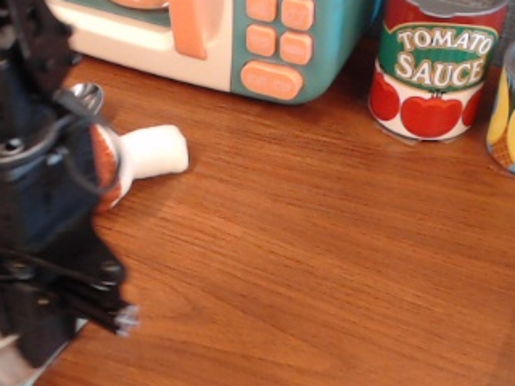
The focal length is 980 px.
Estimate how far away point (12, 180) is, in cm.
34.4
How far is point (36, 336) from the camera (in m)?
0.396
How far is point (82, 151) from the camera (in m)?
0.370
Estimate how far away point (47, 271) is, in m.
0.377
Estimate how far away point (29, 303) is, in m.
0.381
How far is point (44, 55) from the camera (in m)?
0.324
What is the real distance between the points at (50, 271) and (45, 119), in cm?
5.9
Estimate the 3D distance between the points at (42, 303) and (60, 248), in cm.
2.3
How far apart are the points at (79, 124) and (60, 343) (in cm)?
9.9
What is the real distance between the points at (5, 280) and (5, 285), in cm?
0.2
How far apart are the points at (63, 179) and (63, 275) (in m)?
0.038
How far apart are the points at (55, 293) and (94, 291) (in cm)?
1.6
